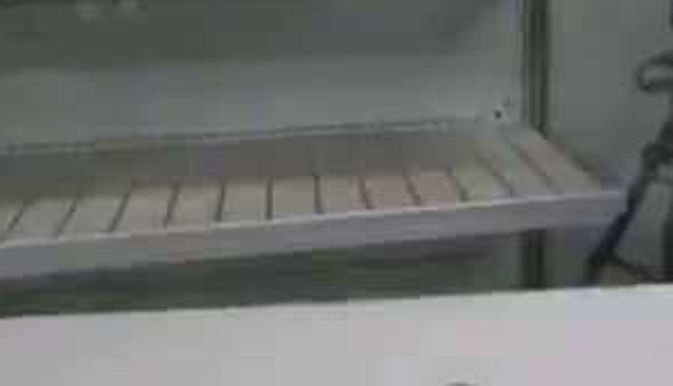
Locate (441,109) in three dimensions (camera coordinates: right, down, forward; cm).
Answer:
(17.3, -13.4, 122.3)

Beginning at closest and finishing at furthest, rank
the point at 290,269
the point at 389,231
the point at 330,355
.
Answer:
the point at 330,355 → the point at 389,231 → the point at 290,269

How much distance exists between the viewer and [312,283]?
1260mm

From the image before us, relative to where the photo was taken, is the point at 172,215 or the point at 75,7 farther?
the point at 75,7

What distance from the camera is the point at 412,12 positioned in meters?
1.178

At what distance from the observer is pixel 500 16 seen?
1188 millimetres

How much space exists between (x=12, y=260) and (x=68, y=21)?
1.452ft

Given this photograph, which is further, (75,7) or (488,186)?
(75,7)

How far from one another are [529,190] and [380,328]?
1.638 ft

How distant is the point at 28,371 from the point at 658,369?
0.376 meters

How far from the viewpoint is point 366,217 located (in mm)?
846

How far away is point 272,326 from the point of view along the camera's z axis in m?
0.494

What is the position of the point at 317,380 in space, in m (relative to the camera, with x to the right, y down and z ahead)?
(-0.011, 0.109, 0.426)

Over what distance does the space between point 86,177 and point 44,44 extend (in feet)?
0.752

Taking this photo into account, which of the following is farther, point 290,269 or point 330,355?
point 290,269

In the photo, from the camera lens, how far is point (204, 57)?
117.1 centimetres

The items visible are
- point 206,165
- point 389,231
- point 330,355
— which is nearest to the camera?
point 330,355

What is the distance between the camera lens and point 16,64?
1150mm

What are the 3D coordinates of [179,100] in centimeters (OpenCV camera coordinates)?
(-23.3, -13.6, 118.6)

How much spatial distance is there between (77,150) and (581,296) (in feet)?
2.837

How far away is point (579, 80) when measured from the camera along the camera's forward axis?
1166 millimetres

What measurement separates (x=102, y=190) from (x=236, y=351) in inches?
22.82

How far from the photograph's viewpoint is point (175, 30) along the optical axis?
115.9 cm
